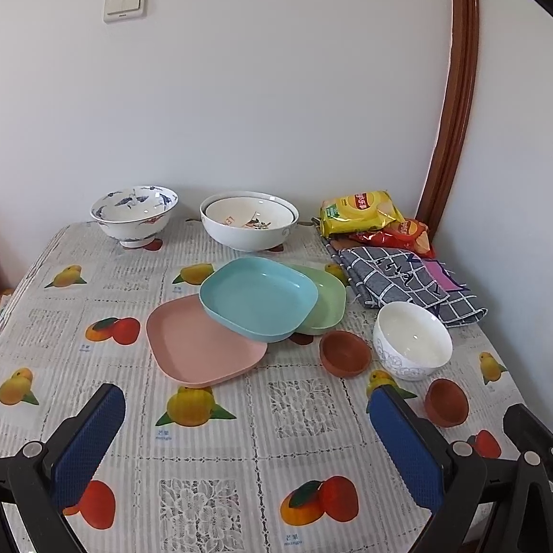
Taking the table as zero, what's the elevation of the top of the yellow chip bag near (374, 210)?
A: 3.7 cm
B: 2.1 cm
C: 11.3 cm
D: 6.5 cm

C

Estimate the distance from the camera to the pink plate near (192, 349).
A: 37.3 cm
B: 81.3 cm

A

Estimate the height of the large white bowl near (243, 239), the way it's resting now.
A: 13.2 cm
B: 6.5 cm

B

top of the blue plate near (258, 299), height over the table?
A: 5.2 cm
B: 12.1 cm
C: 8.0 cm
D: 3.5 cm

A

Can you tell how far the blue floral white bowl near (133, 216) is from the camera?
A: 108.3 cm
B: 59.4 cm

B

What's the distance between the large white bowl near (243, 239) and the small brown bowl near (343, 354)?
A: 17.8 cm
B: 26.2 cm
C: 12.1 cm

B

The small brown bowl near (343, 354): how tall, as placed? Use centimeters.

2.8 cm

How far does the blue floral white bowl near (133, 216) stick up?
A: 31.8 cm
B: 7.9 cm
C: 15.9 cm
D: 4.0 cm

B

